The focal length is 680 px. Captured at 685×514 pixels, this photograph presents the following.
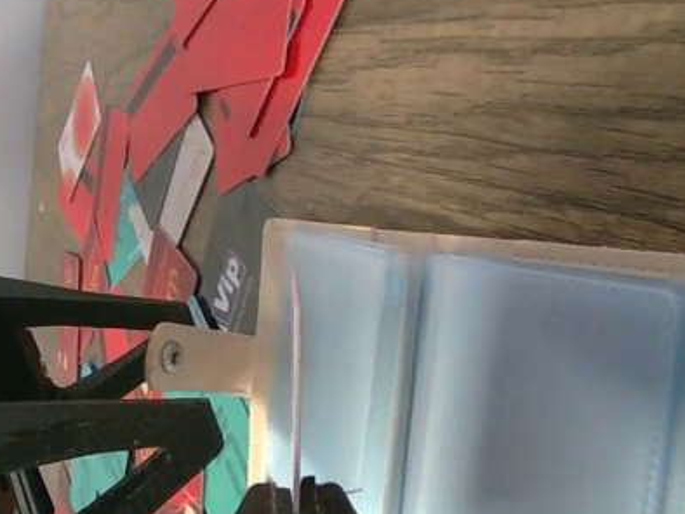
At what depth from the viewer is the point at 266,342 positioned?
220 millimetres

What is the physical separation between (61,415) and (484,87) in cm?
12.5

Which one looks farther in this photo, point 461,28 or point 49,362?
point 49,362

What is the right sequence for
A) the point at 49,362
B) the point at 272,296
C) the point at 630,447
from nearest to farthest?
the point at 630,447, the point at 272,296, the point at 49,362

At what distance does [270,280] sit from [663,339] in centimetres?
13.0

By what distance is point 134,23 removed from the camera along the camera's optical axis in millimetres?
359

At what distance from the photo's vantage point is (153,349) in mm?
204

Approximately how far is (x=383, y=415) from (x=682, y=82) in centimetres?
9.6

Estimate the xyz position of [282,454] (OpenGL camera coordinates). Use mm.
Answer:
(-19, -61, -207)

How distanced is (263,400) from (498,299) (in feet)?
0.338

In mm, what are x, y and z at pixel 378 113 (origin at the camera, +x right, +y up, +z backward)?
(10, 39, -190)

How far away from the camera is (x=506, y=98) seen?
0.503 ft

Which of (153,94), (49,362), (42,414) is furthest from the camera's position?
(49,362)

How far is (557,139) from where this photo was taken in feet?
0.467

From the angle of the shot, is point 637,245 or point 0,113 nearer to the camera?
point 637,245

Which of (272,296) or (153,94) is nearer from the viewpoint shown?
(272,296)

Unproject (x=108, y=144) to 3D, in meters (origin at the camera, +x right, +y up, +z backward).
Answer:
(-0.137, 0.066, -0.389)

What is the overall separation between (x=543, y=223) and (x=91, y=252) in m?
0.334

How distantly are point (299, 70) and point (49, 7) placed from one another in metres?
0.409

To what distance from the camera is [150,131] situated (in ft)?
1.076

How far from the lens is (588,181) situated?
136 millimetres

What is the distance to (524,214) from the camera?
0.487 feet

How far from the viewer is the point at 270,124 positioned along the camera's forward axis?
0.234 meters
